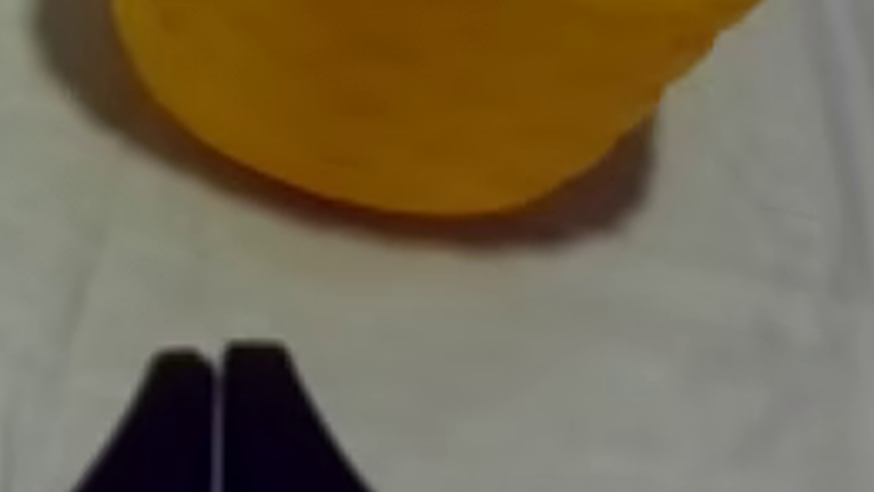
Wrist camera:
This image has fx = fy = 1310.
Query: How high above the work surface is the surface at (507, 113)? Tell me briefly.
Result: Its height is 57 mm.
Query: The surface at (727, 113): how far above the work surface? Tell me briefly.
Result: It's 0 mm up.
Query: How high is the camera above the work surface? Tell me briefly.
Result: It's 263 mm up.
